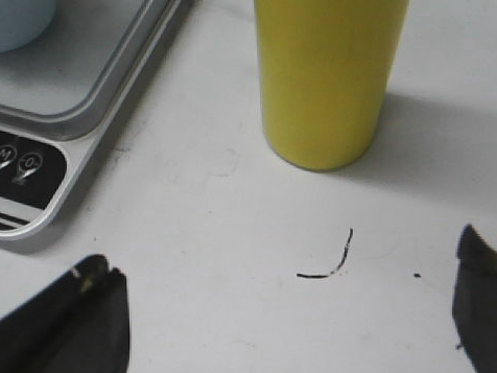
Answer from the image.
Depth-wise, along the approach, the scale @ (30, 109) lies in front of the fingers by 15 cm.
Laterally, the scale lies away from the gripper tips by 13 cm to the left.
